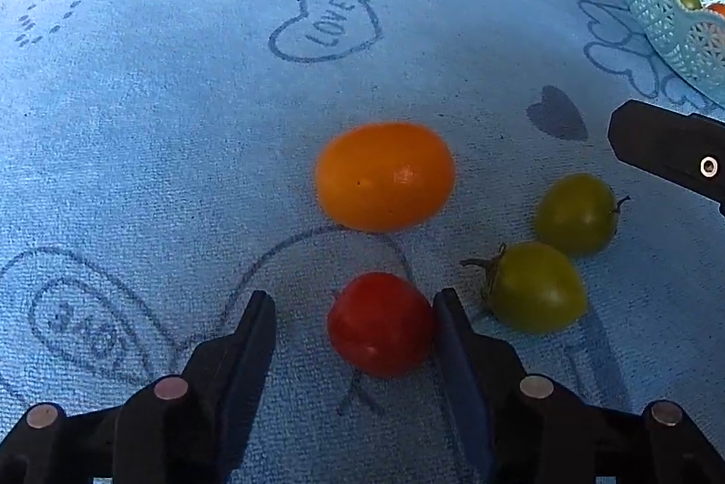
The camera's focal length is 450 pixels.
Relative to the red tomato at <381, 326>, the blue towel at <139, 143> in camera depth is farther.
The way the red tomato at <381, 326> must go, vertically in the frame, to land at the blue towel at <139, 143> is up.
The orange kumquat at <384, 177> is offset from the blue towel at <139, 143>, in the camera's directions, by 9.7 cm to the right, 1.5 cm down and 3.9 cm back.
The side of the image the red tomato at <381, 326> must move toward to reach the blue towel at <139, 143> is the left.
